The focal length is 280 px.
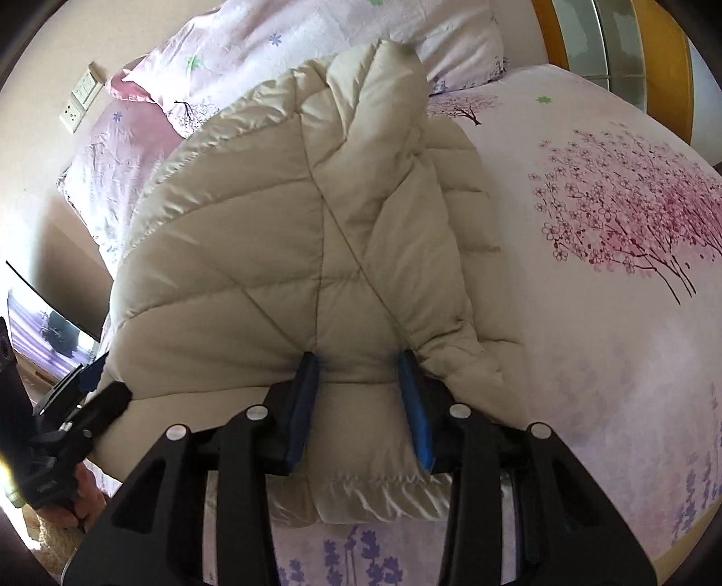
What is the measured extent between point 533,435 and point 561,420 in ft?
0.163

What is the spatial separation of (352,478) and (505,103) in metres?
0.389

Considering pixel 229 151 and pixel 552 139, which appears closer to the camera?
pixel 229 151

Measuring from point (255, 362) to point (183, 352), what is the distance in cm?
3.6

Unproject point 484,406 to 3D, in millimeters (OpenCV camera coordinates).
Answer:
(44, 39, 85)

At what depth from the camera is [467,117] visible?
0.252 meters

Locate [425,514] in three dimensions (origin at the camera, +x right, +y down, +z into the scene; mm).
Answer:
(26, 84, 80)

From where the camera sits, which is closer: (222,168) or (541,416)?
(541,416)

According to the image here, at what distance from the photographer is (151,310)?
10.9 centimetres

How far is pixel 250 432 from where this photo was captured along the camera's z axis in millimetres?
66

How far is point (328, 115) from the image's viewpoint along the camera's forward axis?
0.121 m

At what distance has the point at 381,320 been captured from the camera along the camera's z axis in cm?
11.1

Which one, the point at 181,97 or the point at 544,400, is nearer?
the point at 544,400

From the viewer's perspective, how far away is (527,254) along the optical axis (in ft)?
0.464

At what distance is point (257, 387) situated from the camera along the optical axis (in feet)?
0.373

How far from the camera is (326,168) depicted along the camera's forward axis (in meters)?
0.118

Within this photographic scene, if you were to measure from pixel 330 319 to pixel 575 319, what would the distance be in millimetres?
122

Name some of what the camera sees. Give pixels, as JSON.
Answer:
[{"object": "floral bedsheet", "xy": [609, 316]}]
